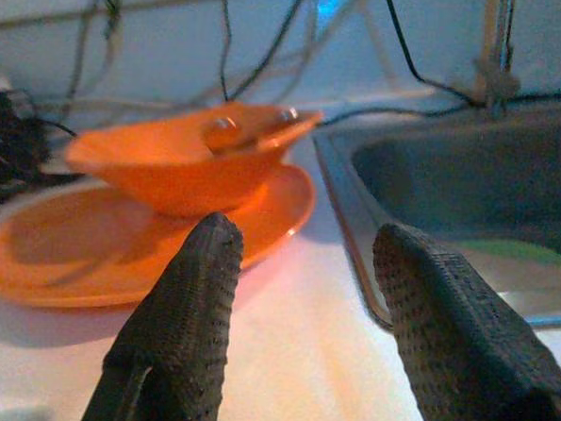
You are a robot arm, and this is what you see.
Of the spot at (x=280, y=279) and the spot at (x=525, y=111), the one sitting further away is the spot at (x=525, y=111).
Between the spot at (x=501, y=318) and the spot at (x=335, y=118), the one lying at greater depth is the spot at (x=335, y=118).
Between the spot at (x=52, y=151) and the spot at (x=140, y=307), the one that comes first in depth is the spot at (x=140, y=307).
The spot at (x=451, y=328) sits 0.065 m from the camera.
